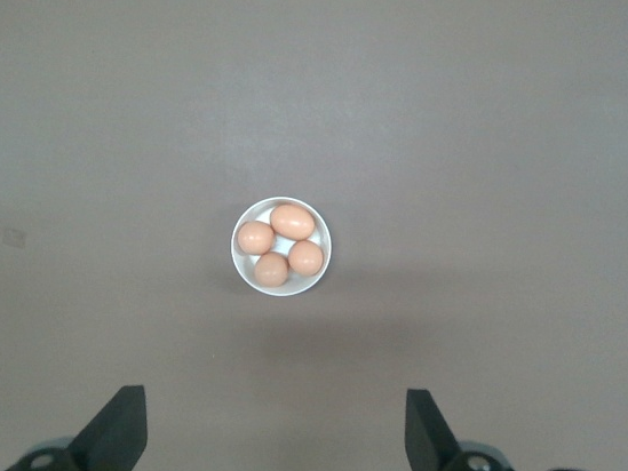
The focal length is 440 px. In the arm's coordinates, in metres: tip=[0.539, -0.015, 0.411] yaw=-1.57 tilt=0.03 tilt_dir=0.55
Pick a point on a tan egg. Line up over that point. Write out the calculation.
Tan egg: at (304, 254)
Where the gripper would land: (302, 261)
Gap right in the image ≈ 0.003 m
Gap up in the image ≈ 0.008 m
Image right, in the arm's axes = (cos(yaw), sin(yaw)) = (cos(-1.57), sin(-1.57)) = (0.001, -1.000)
Image up, in the arm's axes = (-sin(yaw), cos(yaw)) = (1.000, 0.001)
Move = gap right × image right + gap up × image up = 0.003 × (0.001, -1.000) + 0.008 × (1.000, 0.001) = (0.008, -0.003) m
Goal = tip + move = (0.539, -0.015) + (0.008, -0.003) = (0.547, -0.018) m
Distance to move = √(0.008² + (-0.003)²) = 0.009 m
Already lined up (within 0.02 m)? 0.009 < 0.02, so yes
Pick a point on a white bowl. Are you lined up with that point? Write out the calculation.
White bowl: at (259, 213)
Where the gripper would land: (302, 261)
Gap right in the image ≈ -0.054 m
Gap up in the image ≈ 0.057 m
Image right, in the arm's axes = (cos(yaw), sin(yaw)) = (cos(-1.57), sin(-1.57)) = (0.001, -1.000)
Image up, in the arm's axes = (-sin(yaw), cos(yaw)) = (1.000, 0.001)
Move = gap right × image right + gap up × image up = -0.054 × (0.001, -1.000) + 0.057 × (1.000, 0.001) = (0.057, 0.054) m
Goal = tip + move = (0.539, -0.015) + (0.057, 0.054) = (0.596, 0.039) m
Distance to move = √(0.057² + 0.054²) = 0.079 m
Lined up (within 0.02 m)? 0.079 ≥ 0.02, so no
